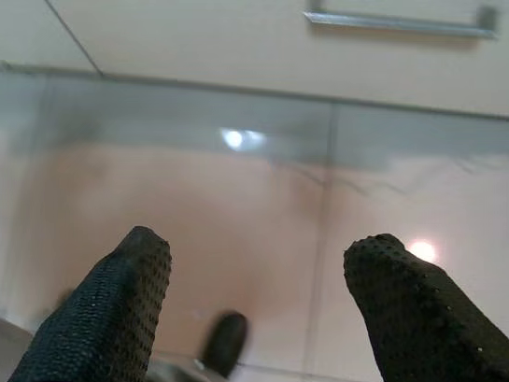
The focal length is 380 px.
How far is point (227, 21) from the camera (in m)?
0.478
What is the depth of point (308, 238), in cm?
65.9
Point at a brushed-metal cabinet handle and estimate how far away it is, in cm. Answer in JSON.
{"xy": [485, 27], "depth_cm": 40.8}
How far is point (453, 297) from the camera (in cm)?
6.9
